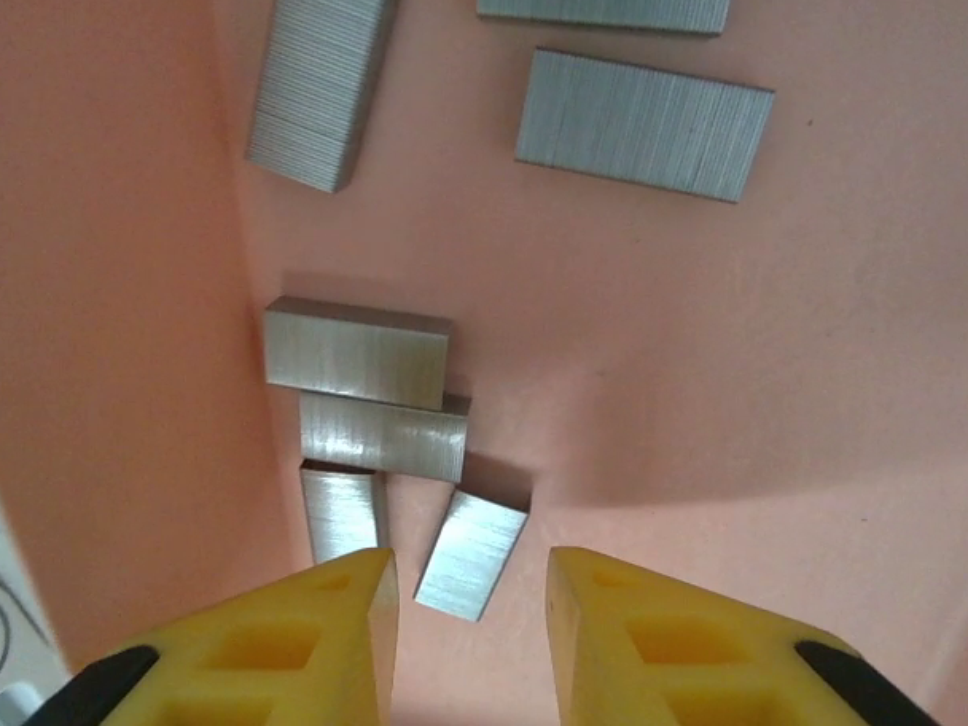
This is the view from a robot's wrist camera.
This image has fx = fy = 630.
* **the salmon tray seen at [849, 440] lateral displacement from the fingertips:** 57 millimeters right
* **approach-axis distance from fingertips to the salmon tray seen at [849, 440]:** 10 millimeters
